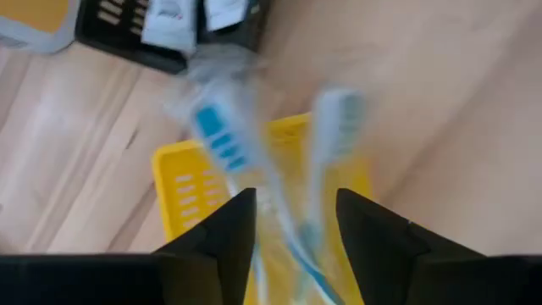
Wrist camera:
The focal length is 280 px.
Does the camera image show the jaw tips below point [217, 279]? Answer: No.
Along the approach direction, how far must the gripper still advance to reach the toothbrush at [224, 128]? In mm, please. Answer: Around 27 millimetres to go.
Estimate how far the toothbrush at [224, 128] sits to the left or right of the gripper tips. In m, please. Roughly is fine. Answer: 0.03 metres left or so.
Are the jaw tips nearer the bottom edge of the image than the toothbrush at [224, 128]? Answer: Yes.
